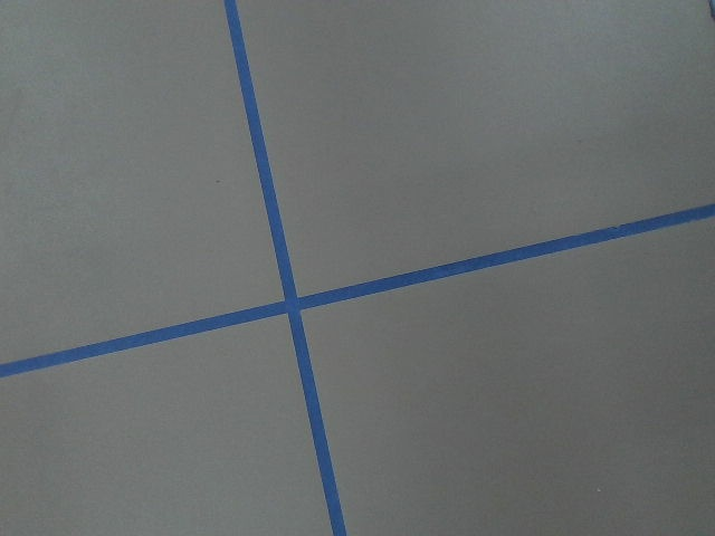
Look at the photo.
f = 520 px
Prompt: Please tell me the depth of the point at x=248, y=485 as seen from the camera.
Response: Depth: 15.6 inches.

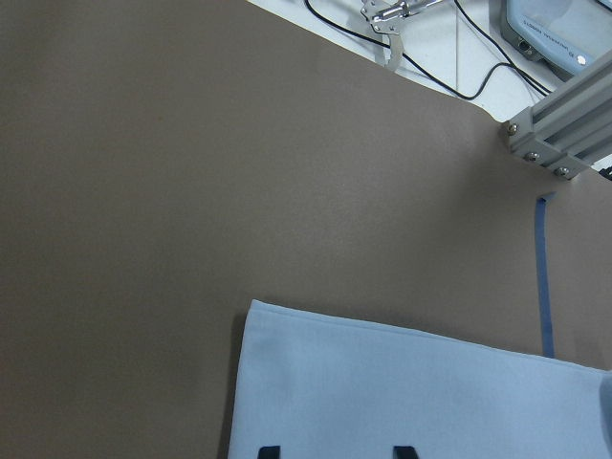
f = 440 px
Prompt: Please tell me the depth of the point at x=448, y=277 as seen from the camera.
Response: Depth: 11.1 inches.

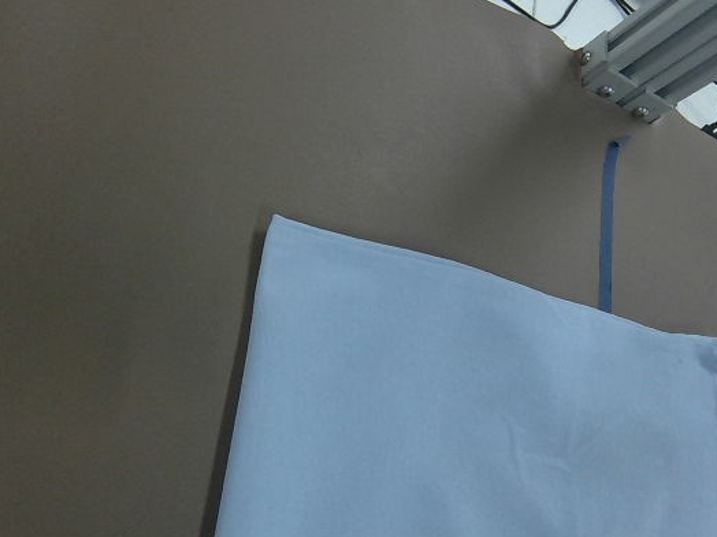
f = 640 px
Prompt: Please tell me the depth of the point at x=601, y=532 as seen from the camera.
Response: Depth: 12.6 inches.

